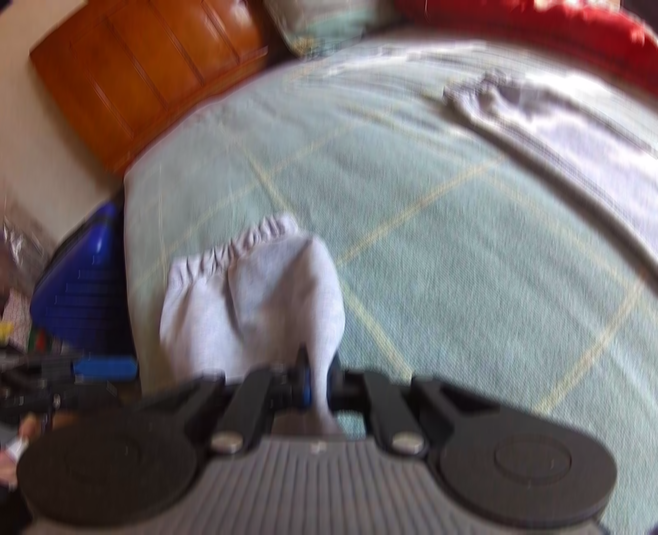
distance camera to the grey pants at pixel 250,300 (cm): 18
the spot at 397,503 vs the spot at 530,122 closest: spot at 397,503
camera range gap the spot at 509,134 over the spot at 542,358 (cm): 9
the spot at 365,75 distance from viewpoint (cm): 43
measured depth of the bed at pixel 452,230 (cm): 20
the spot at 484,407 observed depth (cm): 7
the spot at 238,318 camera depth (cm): 18
